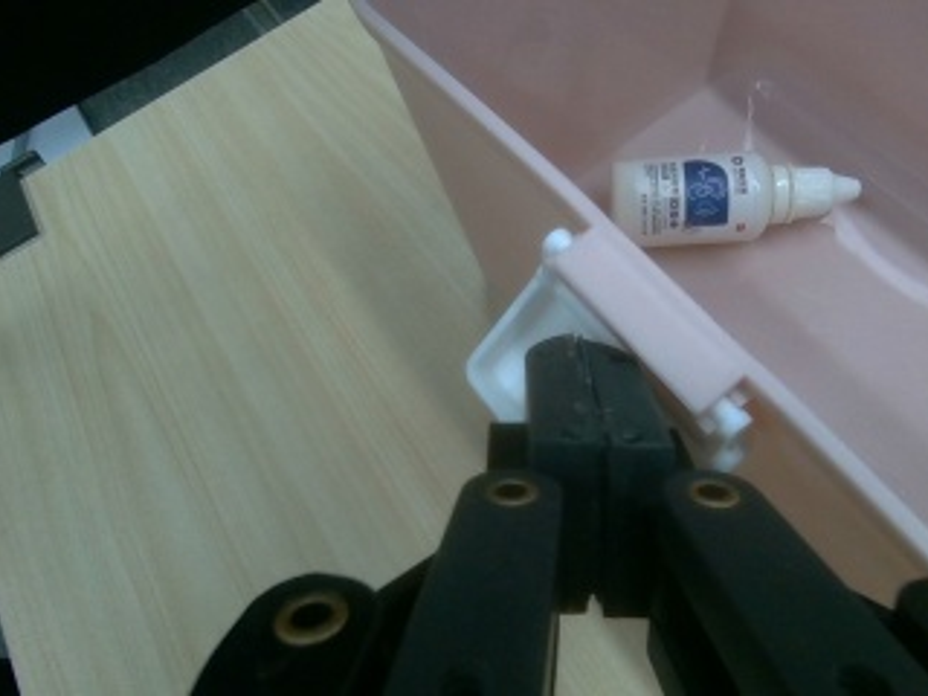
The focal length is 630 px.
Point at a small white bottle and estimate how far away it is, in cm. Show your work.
Location: (706, 198)
Edge pixels: (612, 206), (861, 187)
Size in the image = sqrt((861 - 612)**2 + (206 - 187)**2) = 250 px
Actual size ~ 8.6 cm
Depth = focal length * actual size / size in the image = 630 * 8.6 / 250 = 21.7 cm
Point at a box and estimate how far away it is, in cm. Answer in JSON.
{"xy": [909, 329], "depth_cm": 21.1}
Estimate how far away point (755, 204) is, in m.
0.21
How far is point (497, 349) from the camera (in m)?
0.10
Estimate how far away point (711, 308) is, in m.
0.22
